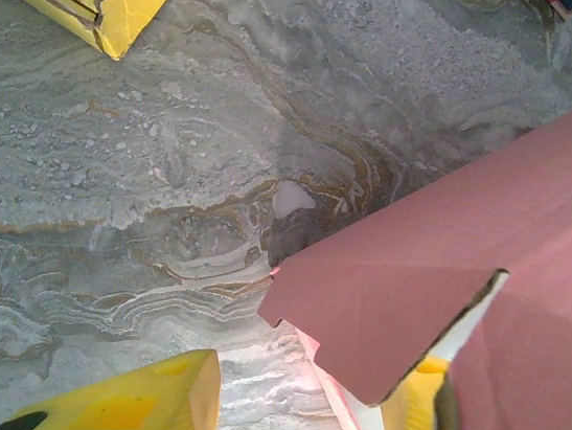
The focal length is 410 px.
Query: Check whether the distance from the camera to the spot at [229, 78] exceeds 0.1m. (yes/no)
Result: Yes
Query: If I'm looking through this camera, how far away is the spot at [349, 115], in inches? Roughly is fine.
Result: 8in
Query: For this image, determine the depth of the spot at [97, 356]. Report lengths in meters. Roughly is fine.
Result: 0.18m
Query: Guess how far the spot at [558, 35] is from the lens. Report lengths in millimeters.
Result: 252mm
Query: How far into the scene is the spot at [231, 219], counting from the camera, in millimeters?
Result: 198mm
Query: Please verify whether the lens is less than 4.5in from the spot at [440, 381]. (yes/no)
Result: Yes
